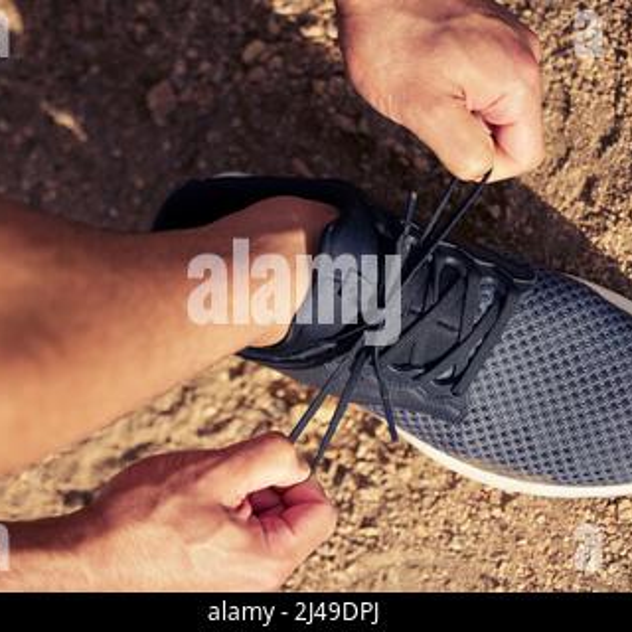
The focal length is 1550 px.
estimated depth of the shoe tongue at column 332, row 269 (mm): 699
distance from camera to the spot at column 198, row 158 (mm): 847
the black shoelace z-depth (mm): 765
